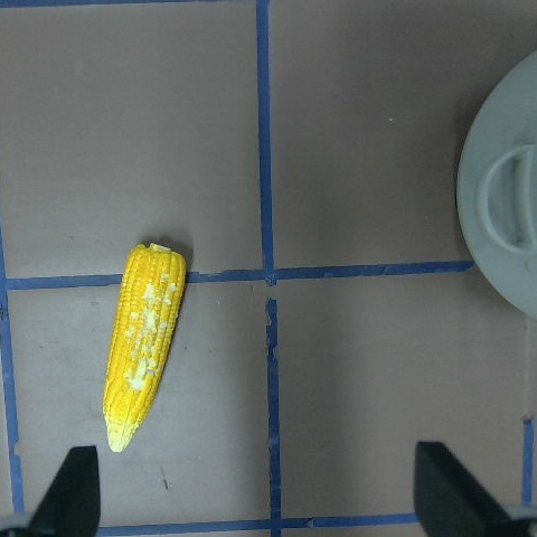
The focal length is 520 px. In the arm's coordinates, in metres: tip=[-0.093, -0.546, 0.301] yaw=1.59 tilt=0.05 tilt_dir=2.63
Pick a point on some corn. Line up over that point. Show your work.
Corn: pixel (153, 279)
Spot straight below the gripper: (220, 310)
Gap right in the image: about -0.054 m
Gap up in the image: about 0.034 m
Image right, in the arm's axes = (cos(yaw), sin(yaw)) = (cos(1.59), sin(1.59)) = (-0.019, 1.000)
Image up, in the arm's axes = (-sin(yaw), cos(yaw)) = (-1.000, -0.019)
Move = gap right * image right + gap up * image up = -0.054 * (-0.019, 1.000) + 0.034 * (-1.000, -0.019) = (-0.033, -0.055) m
New position = tip + move = (-0.093, -0.546) + (-0.033, -0.055) = (-0.126, -0.601) m
Length of the move = sqrt((-0.033)^2 + (-0.055)^2) = 0.064 m
Already lined up (within 0.02 m)? 0.064 >= 0.02, so no
